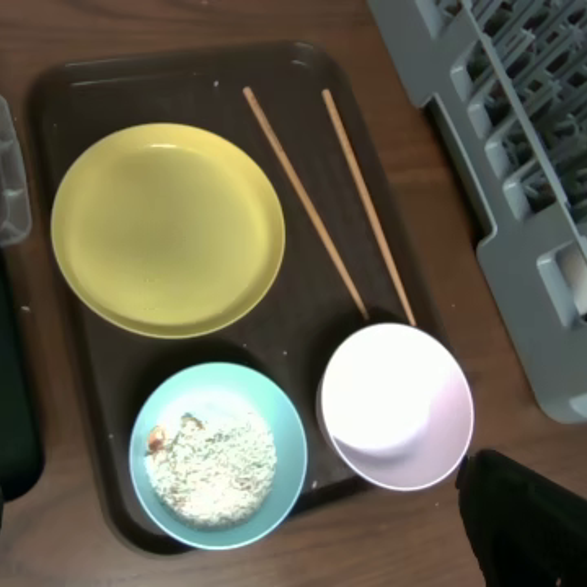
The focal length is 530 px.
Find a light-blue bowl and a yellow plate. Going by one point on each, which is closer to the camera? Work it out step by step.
Light-blue bowl: pixel (216, 385), depth ≈ 39.0 cm
Yellow plate: pixel (165, 212), depth ≈ 44.2 cm
Depths: 39.0 < 44.2
Closer: light-blue bowl
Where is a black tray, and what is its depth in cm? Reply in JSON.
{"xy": [100, 97], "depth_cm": 46.6}
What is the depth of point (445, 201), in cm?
50.3
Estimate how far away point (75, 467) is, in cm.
37.5
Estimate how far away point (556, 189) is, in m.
0.401
